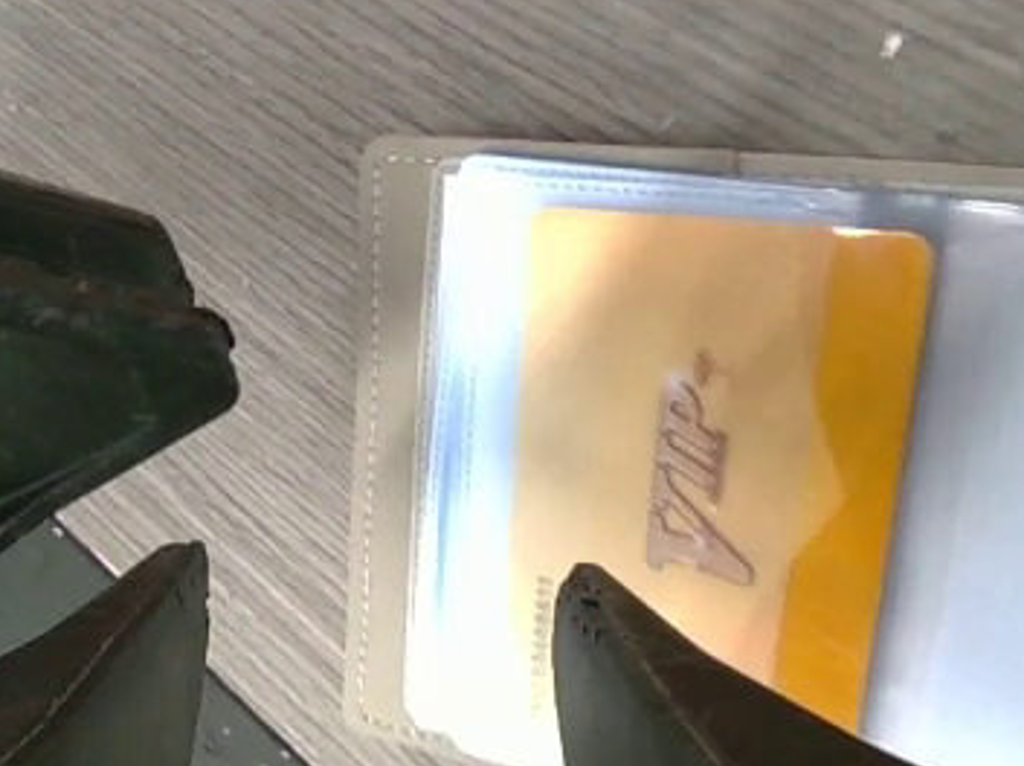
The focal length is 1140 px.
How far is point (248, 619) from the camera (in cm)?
24.1
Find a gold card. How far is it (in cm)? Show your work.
Position in the image: (717, 367)
Edges: (517, 454), (896, 484)
Apparent size = √((896 - 517)² + (484 - 454)²) = 380 px
Actual size ≈ 5.4 cm
Distance from the camera = focal length × actual size / apparent size = 1140 × 5.4 / 380 = 16.2 cm
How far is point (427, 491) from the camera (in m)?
0.190
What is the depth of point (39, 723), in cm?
8.9
